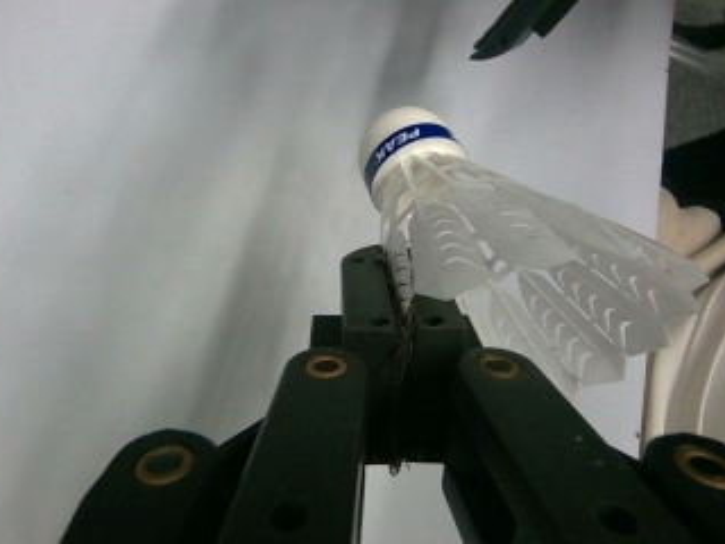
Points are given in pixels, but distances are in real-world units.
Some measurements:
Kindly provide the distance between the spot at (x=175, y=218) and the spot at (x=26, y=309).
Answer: 6.5 cm
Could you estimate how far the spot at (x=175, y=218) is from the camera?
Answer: 19.9 cm
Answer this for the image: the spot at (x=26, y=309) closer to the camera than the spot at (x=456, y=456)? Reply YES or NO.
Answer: NO
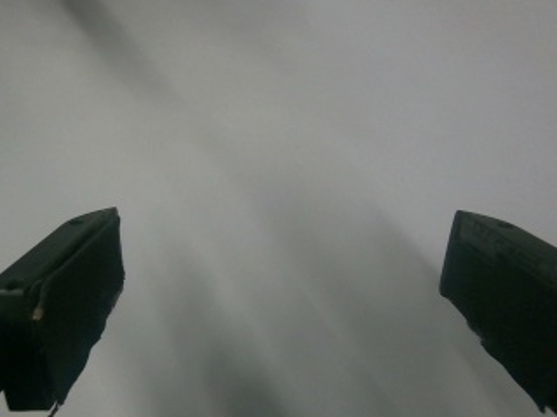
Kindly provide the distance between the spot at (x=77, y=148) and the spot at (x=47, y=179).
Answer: 2.0 cm
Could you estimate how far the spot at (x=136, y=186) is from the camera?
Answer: 16.3 cm
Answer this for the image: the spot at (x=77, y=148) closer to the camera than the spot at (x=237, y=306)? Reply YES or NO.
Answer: NO
